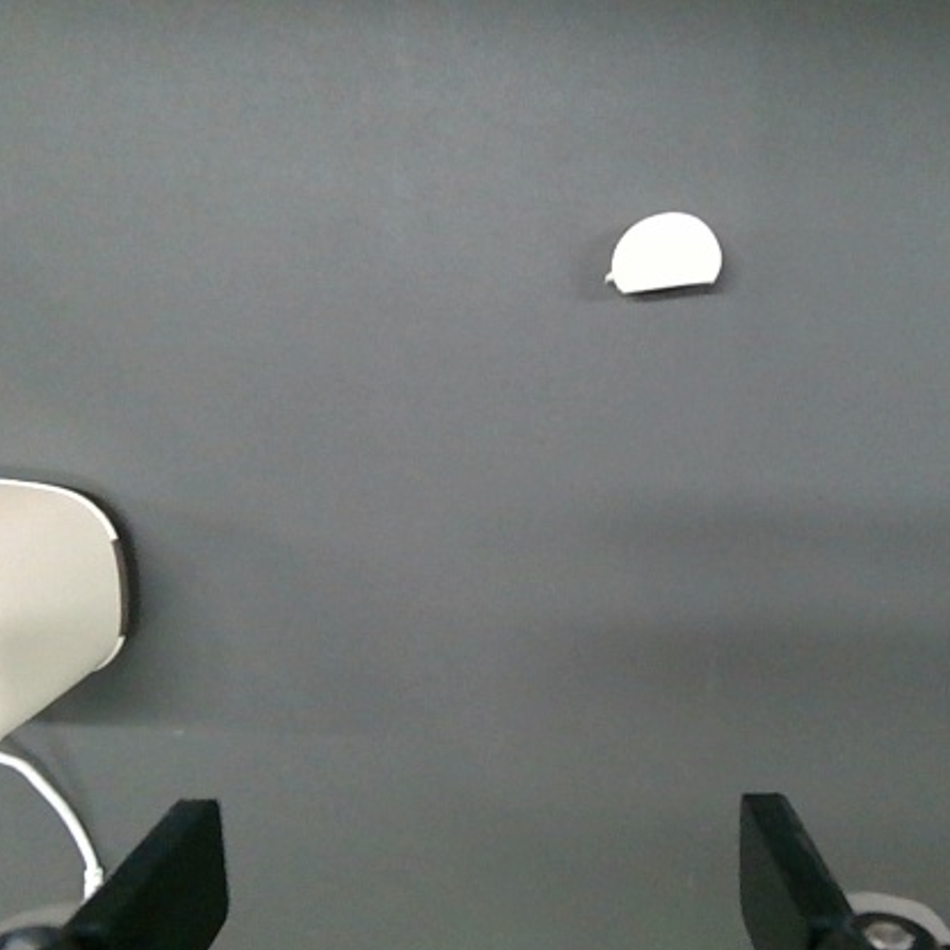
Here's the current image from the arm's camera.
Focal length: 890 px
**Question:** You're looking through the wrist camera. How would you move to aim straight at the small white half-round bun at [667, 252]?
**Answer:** 8 centimeters to the right; 19 centimeters up

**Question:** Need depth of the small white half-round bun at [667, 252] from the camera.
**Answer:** approximately 52 centimeters

